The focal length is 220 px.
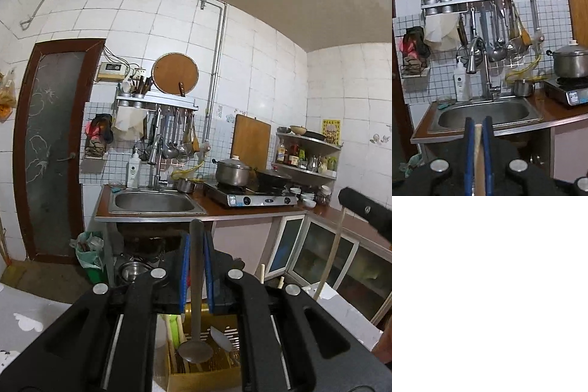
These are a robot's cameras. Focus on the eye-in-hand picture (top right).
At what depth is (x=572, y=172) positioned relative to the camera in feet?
3.604

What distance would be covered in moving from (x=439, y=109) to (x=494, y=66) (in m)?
0.441

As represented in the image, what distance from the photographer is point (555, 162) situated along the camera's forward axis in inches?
41.22

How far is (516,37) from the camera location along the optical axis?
1.338m

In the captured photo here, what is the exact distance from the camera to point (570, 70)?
110.9cm

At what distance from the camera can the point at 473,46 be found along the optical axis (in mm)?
1300

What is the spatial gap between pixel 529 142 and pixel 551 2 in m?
0.935

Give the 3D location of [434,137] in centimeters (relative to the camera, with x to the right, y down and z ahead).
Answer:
(-23.2, 17.1, 90.3)

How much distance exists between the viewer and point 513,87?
4.615 ft

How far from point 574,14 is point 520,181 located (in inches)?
60.85

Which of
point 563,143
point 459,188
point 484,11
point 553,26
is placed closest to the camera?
point 459,188

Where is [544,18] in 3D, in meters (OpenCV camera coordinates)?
(0.377, -0.526, 1.385)

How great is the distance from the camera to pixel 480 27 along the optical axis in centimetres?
131.4

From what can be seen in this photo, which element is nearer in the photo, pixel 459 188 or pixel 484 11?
pixel 459 188

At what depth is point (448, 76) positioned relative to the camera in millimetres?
1423

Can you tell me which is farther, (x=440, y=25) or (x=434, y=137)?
(x=440, y=25)

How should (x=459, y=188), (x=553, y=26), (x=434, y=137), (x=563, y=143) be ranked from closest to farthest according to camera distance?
(x=459, y=188), (x=434, y=137), (x=563, y=143), (x=553, y=26)

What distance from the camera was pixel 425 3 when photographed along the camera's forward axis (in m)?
1.217

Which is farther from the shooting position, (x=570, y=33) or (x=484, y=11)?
(x=570, y=33)

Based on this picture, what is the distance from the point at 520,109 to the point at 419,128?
1.703ft

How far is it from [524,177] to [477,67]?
4.376ft

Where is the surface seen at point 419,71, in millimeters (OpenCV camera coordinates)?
(-411, -147, 1231)

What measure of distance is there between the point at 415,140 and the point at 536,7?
3.622ft
